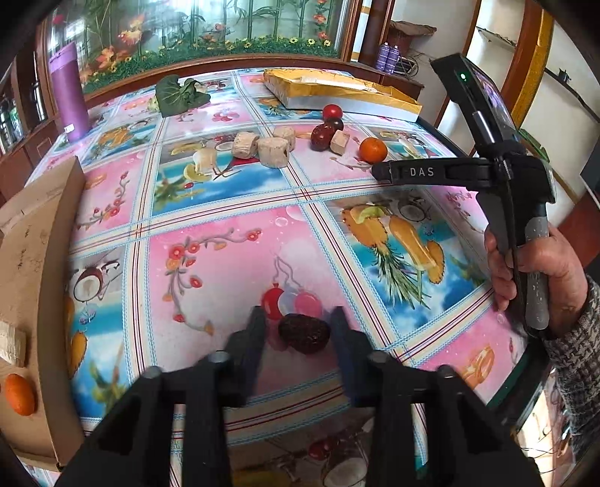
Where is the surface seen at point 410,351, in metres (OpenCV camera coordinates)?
(0.071, 0.064, 0.124)

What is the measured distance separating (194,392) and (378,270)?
0.463 ft

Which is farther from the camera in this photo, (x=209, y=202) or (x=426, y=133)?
(x=426, y=133)

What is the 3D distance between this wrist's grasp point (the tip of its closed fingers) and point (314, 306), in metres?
0.01

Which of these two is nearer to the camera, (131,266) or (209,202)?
(131,266)

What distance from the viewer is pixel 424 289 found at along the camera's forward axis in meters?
0.15

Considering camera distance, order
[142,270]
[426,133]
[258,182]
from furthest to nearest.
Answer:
[426,133] > [258,182] > [142,270]

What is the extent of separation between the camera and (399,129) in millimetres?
343

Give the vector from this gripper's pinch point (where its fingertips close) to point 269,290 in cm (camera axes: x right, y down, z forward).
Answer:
(-1.8, -1.1, 1.0)

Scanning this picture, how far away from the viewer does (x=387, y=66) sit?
104.7 centimetres

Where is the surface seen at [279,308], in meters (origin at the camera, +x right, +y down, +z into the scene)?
(-0.012, 0.033, 0.135)

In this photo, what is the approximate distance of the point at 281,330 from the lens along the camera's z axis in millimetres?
119

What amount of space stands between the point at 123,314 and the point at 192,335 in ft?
0.17

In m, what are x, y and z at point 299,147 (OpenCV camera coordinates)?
(0.000, -0.120, 0.246)

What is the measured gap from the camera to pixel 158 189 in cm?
18.4

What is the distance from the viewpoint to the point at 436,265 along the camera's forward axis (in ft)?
0.56

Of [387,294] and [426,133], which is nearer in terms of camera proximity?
[387,294]

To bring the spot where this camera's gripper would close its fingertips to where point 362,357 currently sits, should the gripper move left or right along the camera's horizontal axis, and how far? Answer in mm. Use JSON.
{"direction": "right", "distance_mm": 23}

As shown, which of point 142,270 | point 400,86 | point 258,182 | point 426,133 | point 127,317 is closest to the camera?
point 127,317

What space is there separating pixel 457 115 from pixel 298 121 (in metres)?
1.33

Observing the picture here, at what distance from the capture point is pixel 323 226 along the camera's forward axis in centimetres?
17.8

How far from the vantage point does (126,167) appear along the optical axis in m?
0.20

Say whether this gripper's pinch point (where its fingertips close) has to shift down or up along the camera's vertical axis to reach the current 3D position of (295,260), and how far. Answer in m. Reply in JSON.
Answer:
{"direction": "up", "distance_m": 0.029}

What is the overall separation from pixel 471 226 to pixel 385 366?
0.23 meters

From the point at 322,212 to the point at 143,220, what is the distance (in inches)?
6.01

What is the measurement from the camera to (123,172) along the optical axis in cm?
19.6

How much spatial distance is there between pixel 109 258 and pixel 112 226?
0.04 m
